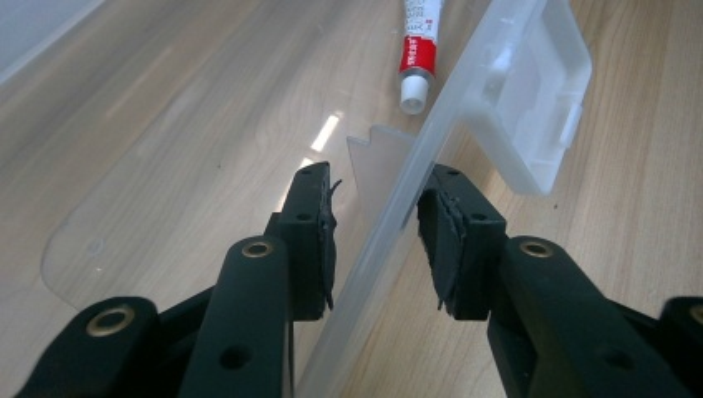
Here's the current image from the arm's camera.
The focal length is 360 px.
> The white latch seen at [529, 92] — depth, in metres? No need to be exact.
0.13 m
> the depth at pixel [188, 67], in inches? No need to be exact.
10 in
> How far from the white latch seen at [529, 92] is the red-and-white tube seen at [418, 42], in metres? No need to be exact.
0.09 m
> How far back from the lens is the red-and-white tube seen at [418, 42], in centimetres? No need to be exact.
20 cm
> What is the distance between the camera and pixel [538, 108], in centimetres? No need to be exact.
13 cm
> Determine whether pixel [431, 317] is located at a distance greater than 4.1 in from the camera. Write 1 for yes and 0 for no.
1
